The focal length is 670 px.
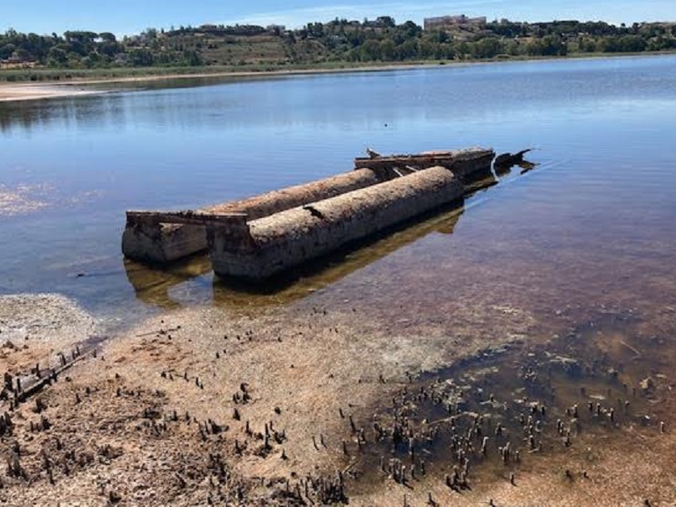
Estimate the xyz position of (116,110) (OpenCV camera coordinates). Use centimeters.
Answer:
(-2092, -1356, 6411)

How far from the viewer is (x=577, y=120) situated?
127 ft

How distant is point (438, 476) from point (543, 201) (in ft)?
48.3

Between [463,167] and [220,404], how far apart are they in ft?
56.4

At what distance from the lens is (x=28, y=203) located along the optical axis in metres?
24.4

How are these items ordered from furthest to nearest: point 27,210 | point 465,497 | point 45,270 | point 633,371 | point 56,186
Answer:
point 56,186
point 27,210
point 45,270
point 633,371
point 465,497

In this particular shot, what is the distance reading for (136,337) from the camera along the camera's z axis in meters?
11.6

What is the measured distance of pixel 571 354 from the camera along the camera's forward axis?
32.4 ft

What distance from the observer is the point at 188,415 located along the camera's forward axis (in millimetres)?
8613

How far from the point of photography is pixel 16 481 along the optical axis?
738cm

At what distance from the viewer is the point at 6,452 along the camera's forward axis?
796 centimetres

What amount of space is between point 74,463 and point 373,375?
4.02 meters

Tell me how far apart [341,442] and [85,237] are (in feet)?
43.7

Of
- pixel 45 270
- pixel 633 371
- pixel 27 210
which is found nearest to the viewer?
pixel 633 371

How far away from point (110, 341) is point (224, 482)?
513 centimetres

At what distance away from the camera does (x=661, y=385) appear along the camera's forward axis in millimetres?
8855

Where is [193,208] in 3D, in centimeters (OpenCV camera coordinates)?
(-447, -139, 2093)

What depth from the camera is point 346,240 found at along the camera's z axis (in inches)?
643

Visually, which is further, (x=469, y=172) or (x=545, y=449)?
(x=469, y=172)

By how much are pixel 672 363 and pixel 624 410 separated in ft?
5.34

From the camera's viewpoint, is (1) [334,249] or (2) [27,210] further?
(2) [27,210]

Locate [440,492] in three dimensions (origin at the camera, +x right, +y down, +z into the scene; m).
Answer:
(1.07, 2.50, 7.01)

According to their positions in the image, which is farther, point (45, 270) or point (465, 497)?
point (45, 270)
